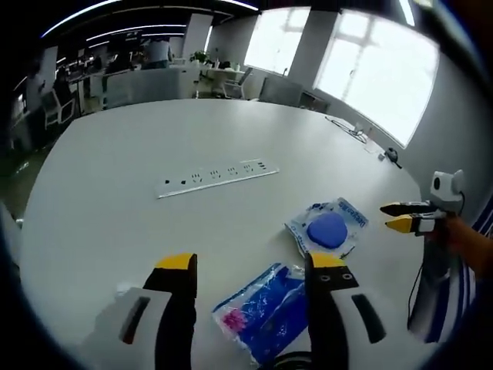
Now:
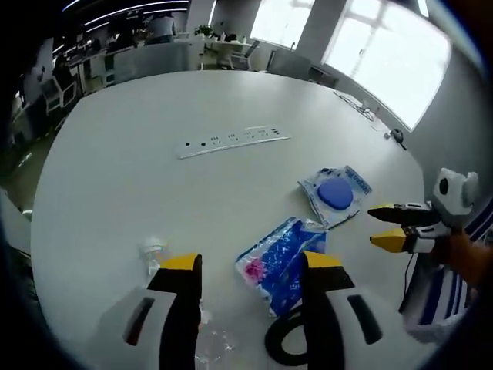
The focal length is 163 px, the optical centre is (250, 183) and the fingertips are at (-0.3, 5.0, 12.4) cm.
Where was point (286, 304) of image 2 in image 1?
[270, 352]
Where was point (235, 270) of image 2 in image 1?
[212, 320]
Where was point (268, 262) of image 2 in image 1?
[249, 312]
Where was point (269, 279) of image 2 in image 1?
[248, 332]
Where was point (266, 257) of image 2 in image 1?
[246, 307]
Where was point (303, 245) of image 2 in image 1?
[288, 294]
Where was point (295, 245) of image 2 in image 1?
[279, 295]
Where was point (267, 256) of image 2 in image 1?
[248, 306]
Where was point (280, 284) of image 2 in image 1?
[260, 336]
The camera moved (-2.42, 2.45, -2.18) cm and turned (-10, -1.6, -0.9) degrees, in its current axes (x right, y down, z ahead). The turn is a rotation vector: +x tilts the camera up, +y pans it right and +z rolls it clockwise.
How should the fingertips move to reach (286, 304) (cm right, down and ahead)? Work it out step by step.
In image 1: (270, 352)
Lens distortion: too large to triangulate
Depth ≈ 16.7 cm
Right of the camera ≈ 4.7 cm
Down from the camera ≈ 15.8 cm
From the fingertips = (right, down, depth) − fingertips = (4.7, 15.8, 16.7) − (-0.3, 5.0, 12.4) = (5.0, 10.8, 4.3) cm
Between the fingers? no
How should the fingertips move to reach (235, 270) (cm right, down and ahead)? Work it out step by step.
In image 1: (212, 320)
Lens distortion: too large to triangulate
Depth ≈ 19.8 cm
Right of the camera ≈ -2.1 cm
Down from the camera ≈ 11.7 cm
From the fingertips = (right, down, depth) − fingertips = (-2.1, 11.7, 19.8) − (-0.3, 5.0, 12.4) = (-1.8, 6.7, 7.4) cm
Between the fingers? no
